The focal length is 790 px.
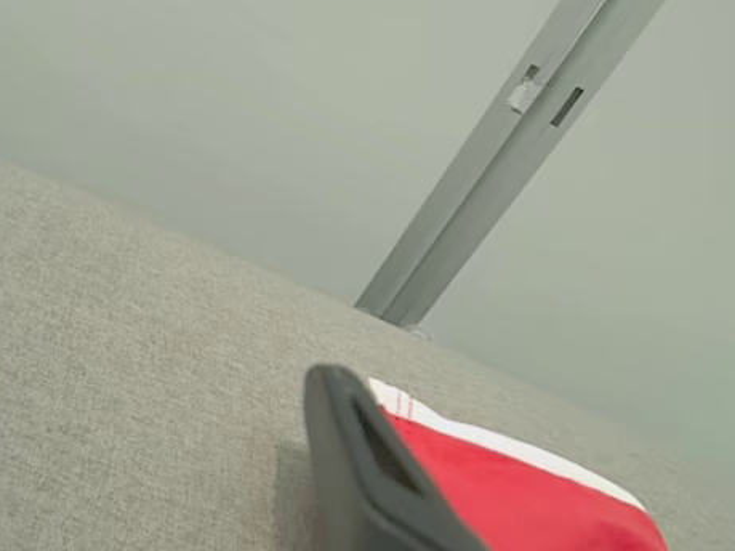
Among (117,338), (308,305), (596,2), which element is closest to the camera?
(117,338)

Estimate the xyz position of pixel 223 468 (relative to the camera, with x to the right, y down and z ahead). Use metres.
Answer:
(-0.050, 0.070, 0.281)

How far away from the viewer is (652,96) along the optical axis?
77.4 cm

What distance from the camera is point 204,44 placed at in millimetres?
680

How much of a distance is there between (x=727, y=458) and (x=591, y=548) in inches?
29.79

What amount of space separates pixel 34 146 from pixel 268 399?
1.574 feet

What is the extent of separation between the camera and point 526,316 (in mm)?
860

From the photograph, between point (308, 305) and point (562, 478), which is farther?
point (308, 305)

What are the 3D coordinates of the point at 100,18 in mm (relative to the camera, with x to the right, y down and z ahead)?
(-222, -223, 654)

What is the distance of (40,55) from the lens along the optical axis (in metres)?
0.659

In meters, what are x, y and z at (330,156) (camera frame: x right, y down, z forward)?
(-0.035, -0.108, 0.745)

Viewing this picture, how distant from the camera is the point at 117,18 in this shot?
0.657 meters

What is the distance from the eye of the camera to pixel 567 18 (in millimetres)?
726

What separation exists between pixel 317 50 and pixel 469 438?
0.455 meters

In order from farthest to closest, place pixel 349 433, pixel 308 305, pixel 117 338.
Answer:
pixel 308 305
pixel 117 338
pixel 349 433

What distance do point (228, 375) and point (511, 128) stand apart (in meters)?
0.493

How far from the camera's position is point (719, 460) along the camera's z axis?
3.199 feet

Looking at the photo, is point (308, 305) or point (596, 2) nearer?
point (308, 305)

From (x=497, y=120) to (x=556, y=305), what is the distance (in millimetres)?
206

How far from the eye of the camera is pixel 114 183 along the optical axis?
72.1cm

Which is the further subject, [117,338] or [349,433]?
[117,338]

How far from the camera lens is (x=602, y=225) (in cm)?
82.5

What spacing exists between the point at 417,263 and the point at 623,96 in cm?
21.7
